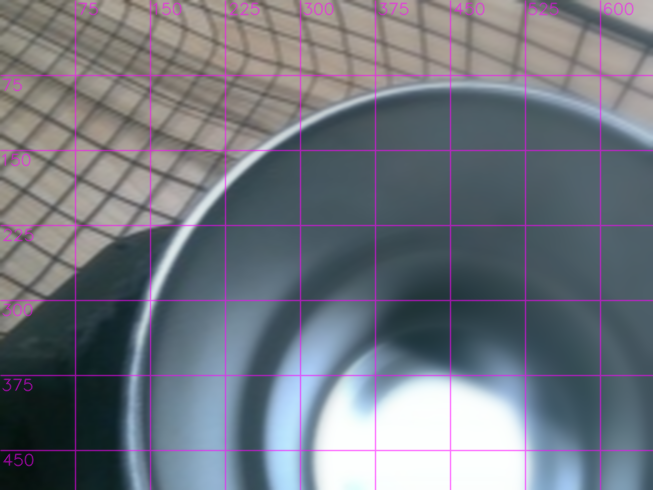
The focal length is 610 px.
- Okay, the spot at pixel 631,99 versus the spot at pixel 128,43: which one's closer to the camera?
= spot at pixel 631,99
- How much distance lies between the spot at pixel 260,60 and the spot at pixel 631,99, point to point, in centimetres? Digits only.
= 12.9
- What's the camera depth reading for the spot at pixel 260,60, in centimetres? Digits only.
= 21.7
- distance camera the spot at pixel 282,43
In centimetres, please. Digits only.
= 22.0
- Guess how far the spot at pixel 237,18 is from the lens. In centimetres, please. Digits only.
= 20.7
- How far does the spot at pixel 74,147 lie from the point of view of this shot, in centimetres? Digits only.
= 21.1
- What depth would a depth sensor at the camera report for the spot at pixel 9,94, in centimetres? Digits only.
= 22.3
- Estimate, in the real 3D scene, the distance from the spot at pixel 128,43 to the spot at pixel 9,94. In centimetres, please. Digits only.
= 4.4
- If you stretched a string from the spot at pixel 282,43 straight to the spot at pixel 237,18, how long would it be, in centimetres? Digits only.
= 1.9
